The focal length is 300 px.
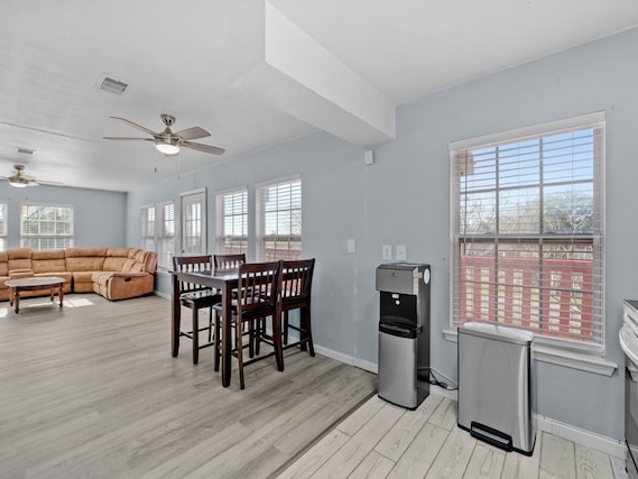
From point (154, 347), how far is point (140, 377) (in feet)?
2.58

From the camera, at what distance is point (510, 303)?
202cm

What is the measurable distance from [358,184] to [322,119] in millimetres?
849

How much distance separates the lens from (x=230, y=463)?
5.46 ft

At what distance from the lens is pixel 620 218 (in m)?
1.64

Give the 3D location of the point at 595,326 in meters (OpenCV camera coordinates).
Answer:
(1.66, 0.52, 1.74)

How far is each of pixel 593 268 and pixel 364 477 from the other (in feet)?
5.82

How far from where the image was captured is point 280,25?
158cm

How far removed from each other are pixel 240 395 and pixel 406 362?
1319 mm

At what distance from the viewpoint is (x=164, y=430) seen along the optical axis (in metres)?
1.96

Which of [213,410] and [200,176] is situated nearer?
[213,410]

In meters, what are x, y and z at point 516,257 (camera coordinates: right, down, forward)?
(1.35, 0.12, 2.00)

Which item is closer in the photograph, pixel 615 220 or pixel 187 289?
pixel 615 220

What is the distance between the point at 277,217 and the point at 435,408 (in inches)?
103

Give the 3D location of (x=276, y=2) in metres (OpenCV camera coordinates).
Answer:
(-0.21, -1.18, 1.50)

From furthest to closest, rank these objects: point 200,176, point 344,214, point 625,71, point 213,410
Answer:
1. point 200,176
2. point 344,214
3. point 213,410
4. point 625,71

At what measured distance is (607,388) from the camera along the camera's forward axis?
168 centimetres

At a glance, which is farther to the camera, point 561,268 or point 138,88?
point 138,88

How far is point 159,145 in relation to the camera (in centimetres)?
276

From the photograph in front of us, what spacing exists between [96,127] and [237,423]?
331 centimetres

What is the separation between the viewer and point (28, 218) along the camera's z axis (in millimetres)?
6877

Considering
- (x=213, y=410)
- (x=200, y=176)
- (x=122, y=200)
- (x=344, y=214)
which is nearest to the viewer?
(x=213, y=410)

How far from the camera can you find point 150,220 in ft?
22.7
